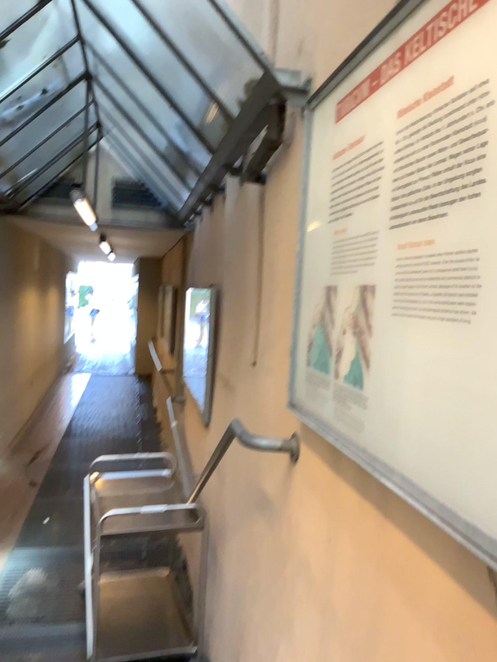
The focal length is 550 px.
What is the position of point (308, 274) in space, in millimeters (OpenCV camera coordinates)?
(159, -149, 1500)

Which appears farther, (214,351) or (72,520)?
(72,520)

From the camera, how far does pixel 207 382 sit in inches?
140

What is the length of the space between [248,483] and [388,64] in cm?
170

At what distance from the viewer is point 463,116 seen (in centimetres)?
82

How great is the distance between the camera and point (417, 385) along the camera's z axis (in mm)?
925

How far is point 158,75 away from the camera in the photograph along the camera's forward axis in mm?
2631

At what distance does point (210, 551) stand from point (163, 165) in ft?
8.13

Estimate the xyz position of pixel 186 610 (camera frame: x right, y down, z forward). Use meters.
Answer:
(-0.36, 1.61, 3.15)

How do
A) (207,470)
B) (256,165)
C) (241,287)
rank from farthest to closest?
(241,287)
(207,470)
(256,165)

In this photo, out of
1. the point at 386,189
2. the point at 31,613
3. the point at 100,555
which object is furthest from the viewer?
the point at 100,555

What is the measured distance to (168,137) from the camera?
3184 mm

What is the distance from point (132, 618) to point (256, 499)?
4.45 ft

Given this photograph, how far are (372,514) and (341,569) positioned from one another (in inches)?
9.2

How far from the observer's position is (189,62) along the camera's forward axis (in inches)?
86.7

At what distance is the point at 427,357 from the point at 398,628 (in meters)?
0.52

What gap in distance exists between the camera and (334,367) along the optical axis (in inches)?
50.9

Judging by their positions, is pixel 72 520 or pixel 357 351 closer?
pixel 357 351

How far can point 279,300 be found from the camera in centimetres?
199

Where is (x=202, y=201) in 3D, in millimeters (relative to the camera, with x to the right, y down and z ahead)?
(-360, -962, 4172)

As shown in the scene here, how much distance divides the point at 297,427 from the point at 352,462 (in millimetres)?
481

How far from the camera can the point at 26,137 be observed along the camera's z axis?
152 inches

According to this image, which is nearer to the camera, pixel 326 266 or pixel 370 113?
pixel 370 113
